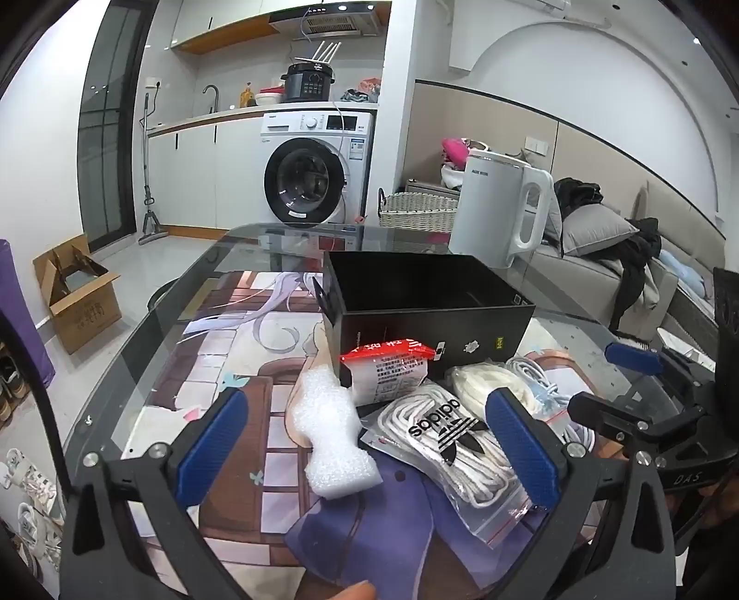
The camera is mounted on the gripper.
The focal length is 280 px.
open gripper how much for the red packet?
5.0 cm

What is the depth value of the washing machine?
123.4 cm

